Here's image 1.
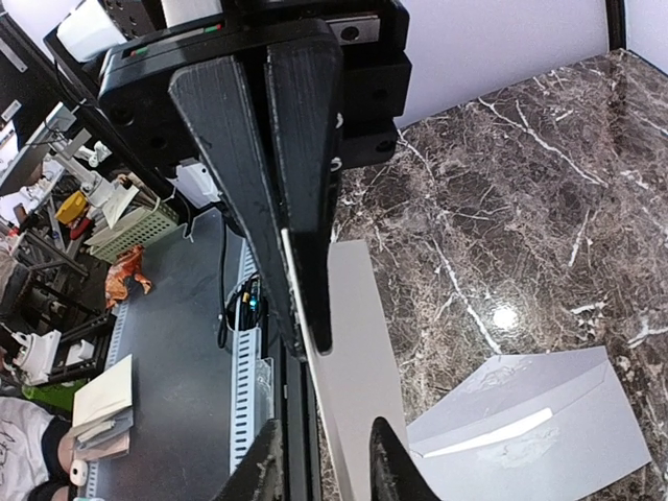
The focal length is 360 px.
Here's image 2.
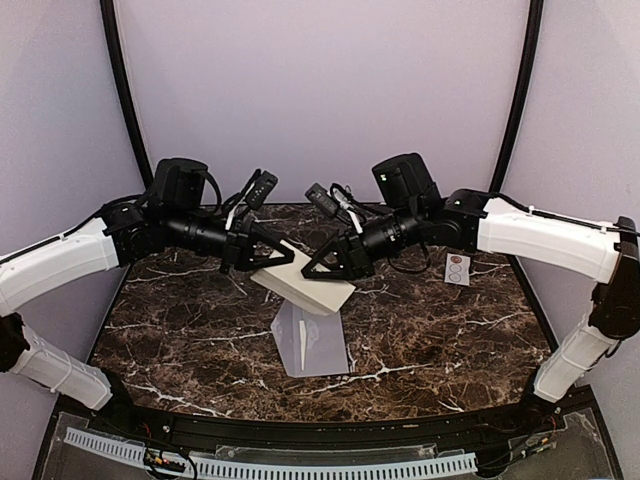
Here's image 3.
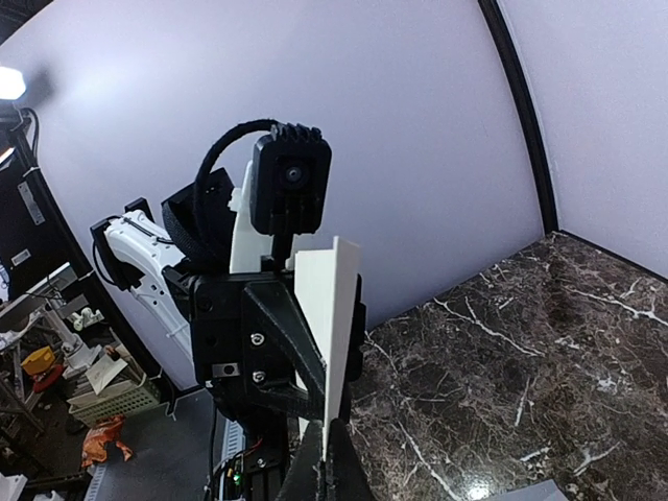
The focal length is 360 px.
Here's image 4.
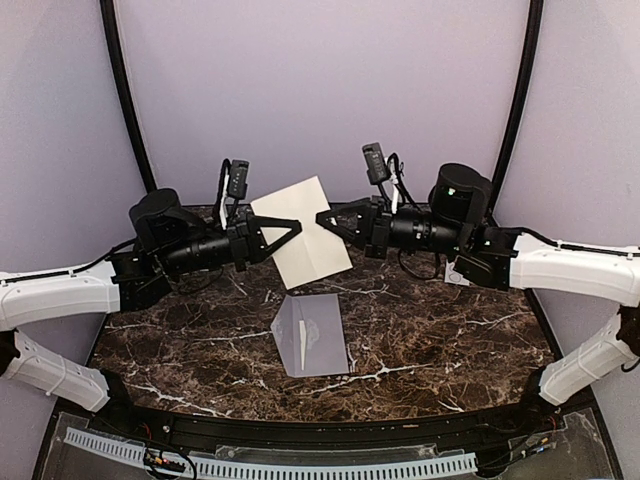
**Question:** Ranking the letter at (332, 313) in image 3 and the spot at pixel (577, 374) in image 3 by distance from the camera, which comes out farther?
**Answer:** spot at pixel (577, 374) in image 3

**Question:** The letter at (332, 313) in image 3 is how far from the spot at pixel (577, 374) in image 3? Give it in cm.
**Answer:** 48.1

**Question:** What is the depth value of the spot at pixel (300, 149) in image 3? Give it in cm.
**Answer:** 16.1

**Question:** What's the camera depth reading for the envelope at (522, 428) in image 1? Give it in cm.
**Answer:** 26.7

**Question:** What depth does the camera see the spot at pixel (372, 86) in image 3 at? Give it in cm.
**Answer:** 62.6

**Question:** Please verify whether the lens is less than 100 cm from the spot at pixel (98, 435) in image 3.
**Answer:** yes

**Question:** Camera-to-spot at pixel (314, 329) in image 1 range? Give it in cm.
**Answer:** 8.5

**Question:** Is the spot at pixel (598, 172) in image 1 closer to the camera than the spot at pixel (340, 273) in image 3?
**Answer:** no

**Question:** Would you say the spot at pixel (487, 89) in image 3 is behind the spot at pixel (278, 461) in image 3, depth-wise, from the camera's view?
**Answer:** yes

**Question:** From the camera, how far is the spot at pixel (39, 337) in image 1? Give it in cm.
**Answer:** 73.9

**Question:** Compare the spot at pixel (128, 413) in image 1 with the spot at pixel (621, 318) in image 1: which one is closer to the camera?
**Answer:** spot at pixel (621, 318) in image 1

